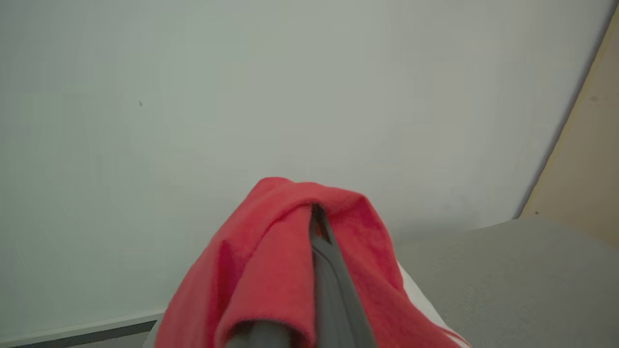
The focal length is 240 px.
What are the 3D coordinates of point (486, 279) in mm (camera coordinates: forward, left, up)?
(380, -297, -175)

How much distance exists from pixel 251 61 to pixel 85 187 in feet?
1.258

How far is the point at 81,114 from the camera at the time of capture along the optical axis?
0.372 m

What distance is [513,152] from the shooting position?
810 millimetres

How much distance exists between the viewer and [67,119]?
367 millimetres

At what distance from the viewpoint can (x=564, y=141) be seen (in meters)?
0.765

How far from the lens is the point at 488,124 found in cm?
70.1

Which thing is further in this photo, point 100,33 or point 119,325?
point 119,325

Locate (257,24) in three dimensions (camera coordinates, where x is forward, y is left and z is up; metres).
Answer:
(0.406, 0.088, 0.259)

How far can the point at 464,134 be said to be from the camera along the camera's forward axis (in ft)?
2.244

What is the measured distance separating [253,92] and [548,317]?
0.597m

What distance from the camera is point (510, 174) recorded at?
2.842ft

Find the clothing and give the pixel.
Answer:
(271,261)

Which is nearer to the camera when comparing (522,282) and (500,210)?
(522,282)

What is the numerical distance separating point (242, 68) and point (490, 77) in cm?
64.5

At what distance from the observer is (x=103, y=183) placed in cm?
42.8

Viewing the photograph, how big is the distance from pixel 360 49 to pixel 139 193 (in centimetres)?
53.1

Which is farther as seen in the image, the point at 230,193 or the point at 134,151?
the point at 230,193
